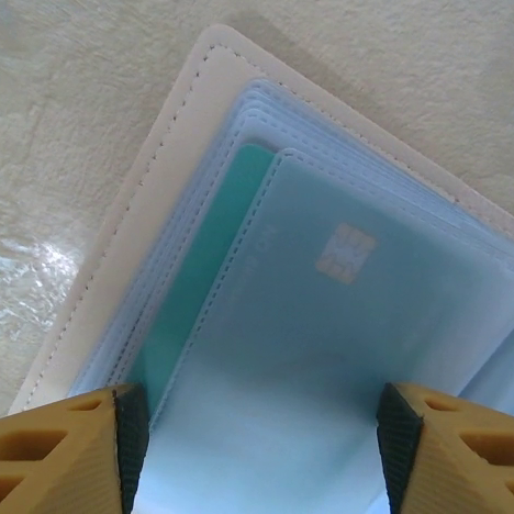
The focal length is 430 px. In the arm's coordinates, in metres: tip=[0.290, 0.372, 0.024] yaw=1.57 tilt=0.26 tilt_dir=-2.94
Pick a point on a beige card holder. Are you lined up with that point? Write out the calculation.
Beige card holder: at (224, 60)
Spot straight below the gripper: (263, 403)
Error right in the picture ≈ -0.008 m
Error up in the picture ≈ 0.071 m
Picture right, in the arm's axes = (cos(yaw), sin(yaw)) = (cos(1.57), sin(1.57)) = (0.001, 1.000)
Picture up, in the arm's axes = (-sin(yaw), cos(yaw)) = (-1.000, 0.001)
Move = error right × picture right + error up × picture up = -0.008 × (0.001, 1.000) + 0.071 × (-1.000, 0.001) = (-0.071, -0.008) m
Target = tip + move = (0.290, 0.372) + (-0.071, -0.008) = (0.219, 0.364) m
Distance to move = √((-0.071)² + (-0.008)²) = 0.071 m
Lined up (within 0.02 m)? 0.071 ≥ 0.02, so no
